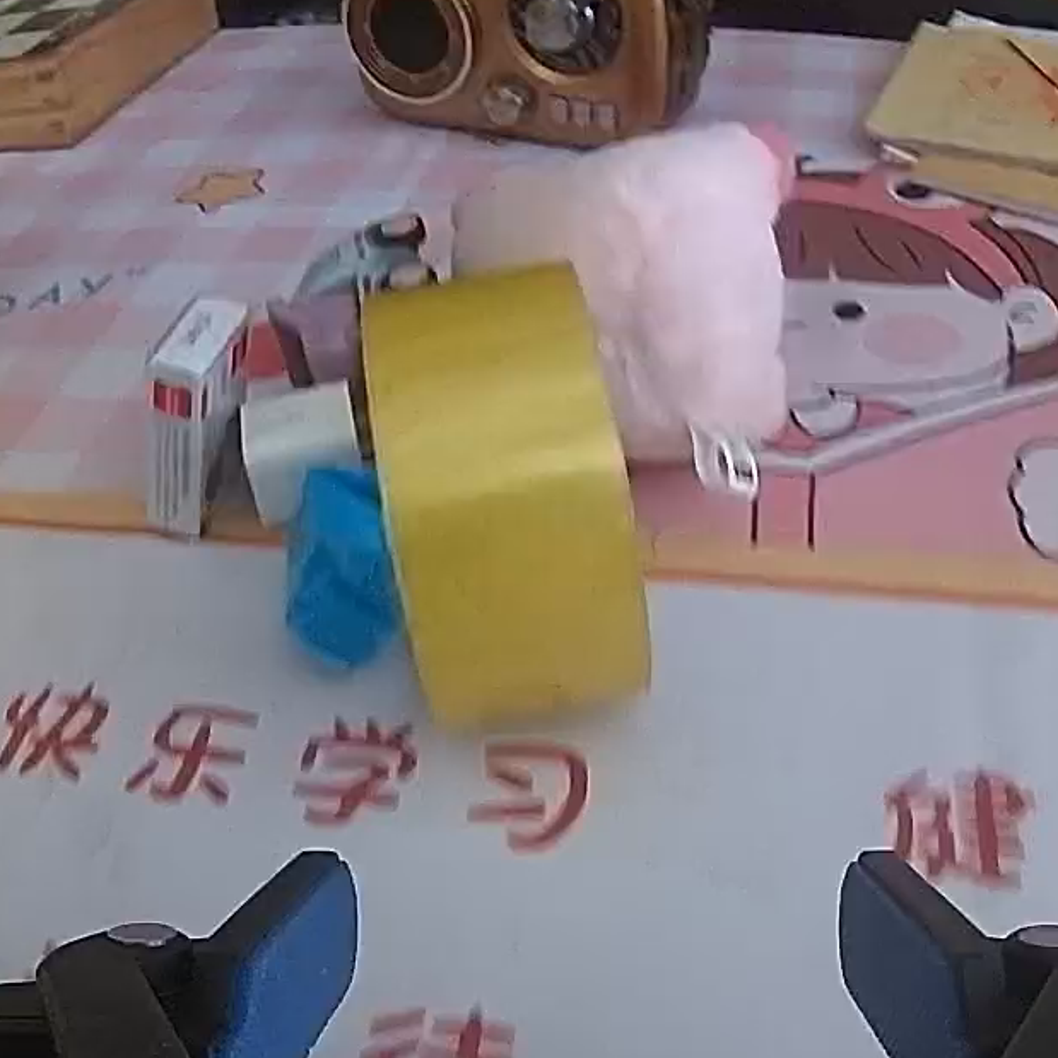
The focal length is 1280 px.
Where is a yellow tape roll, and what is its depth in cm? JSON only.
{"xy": [499, 460], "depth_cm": 22.1}
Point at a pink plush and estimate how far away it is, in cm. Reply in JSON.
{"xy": [660, 221], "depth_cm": 27.8}
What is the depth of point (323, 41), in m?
0.579
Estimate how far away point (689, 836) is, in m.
0.247
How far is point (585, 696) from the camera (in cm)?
24.5
